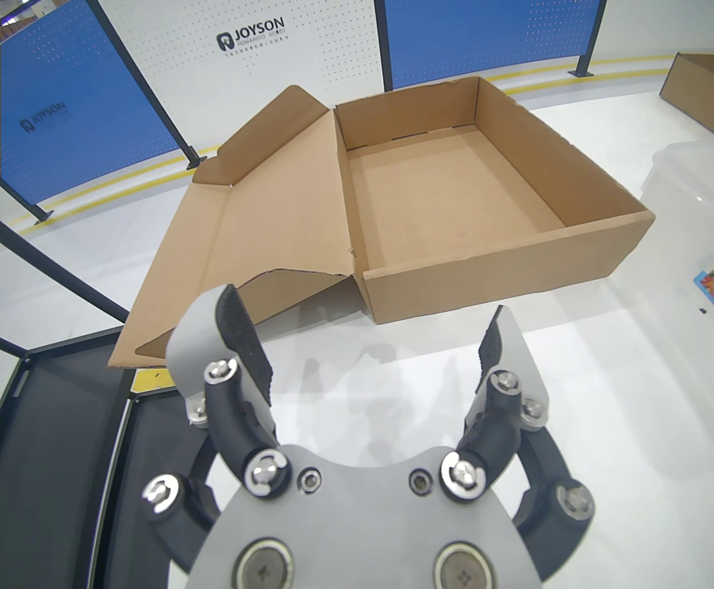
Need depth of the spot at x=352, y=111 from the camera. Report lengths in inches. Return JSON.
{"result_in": 14.5}
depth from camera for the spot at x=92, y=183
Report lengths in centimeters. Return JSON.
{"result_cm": 177.3}
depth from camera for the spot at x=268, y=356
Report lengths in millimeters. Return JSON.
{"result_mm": 234}
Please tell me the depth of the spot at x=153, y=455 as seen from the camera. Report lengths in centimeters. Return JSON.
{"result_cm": 20.0}
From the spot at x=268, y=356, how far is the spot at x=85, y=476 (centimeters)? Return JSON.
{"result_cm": 17.6}
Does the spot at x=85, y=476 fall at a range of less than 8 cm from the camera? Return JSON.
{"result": false}
